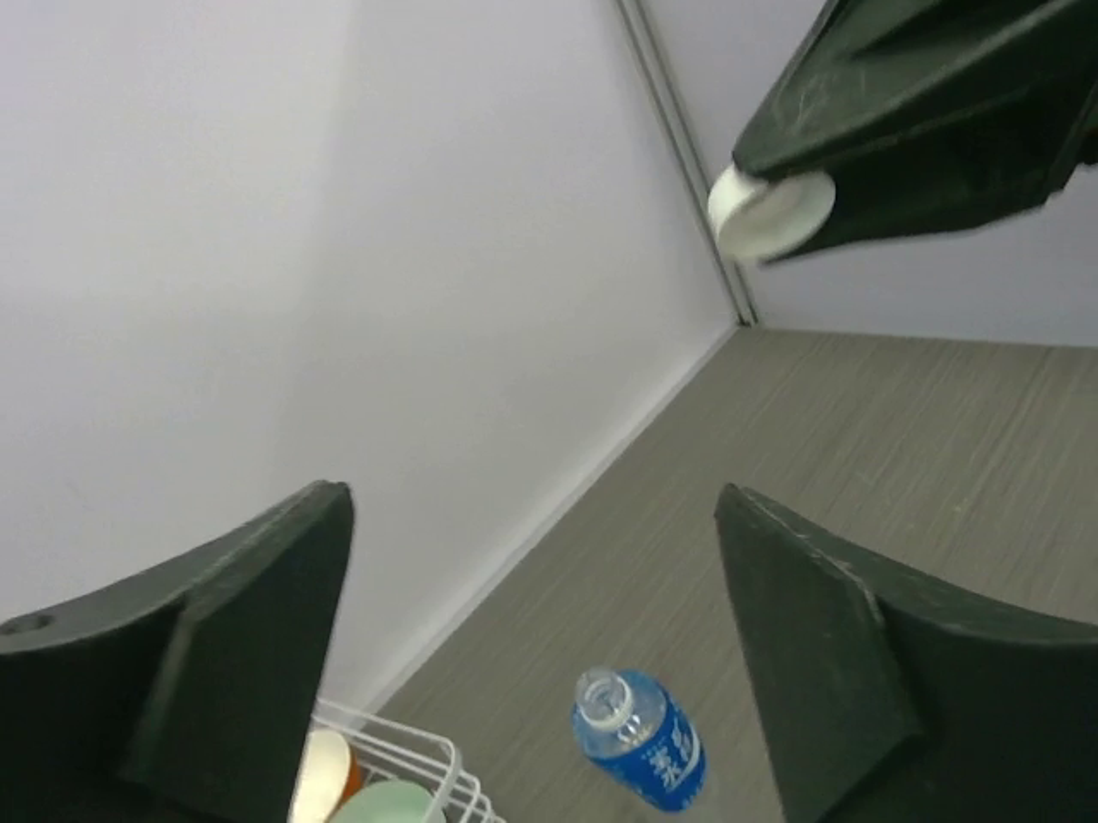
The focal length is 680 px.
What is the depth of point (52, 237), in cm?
54.2
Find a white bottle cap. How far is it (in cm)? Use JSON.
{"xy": [760, 222], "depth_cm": 18.0}
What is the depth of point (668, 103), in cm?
87.0
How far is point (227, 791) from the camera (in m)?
0.094
